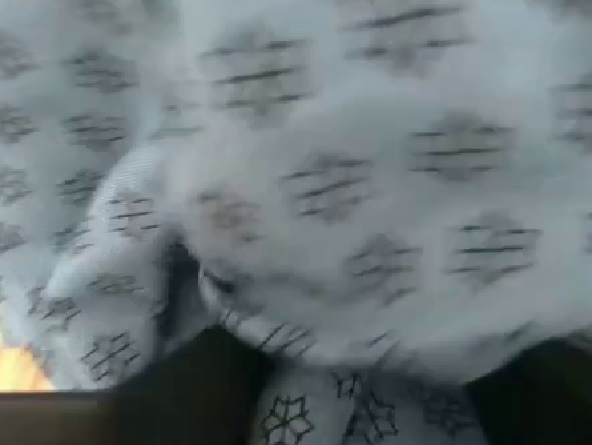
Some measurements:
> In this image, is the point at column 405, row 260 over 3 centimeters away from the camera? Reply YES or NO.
YES
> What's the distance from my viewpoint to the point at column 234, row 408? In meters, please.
0.074 meters, roughly.
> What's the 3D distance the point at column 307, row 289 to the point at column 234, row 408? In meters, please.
It's about 0.024 meters.
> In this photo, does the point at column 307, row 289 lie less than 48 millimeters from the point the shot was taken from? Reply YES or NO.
NO
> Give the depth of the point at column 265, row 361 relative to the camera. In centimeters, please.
The point at column 265, row 361 sits about 8.5 centimeters away.
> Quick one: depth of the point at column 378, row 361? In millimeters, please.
That's 71 millimeters.
